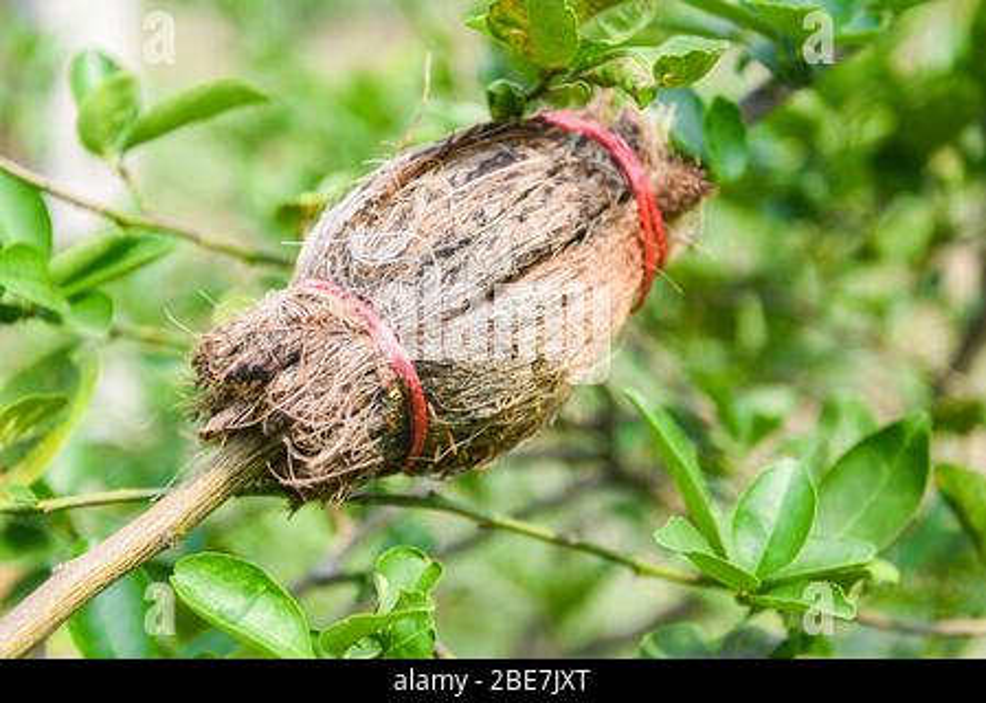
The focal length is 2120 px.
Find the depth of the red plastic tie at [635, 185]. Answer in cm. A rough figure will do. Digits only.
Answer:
52
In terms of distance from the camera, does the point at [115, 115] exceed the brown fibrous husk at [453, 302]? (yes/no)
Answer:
Yes.
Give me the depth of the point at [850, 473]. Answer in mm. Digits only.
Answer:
564
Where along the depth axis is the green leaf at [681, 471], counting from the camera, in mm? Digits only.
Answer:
516
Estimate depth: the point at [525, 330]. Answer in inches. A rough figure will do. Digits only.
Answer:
19
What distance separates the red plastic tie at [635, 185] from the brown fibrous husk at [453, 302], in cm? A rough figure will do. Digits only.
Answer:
6
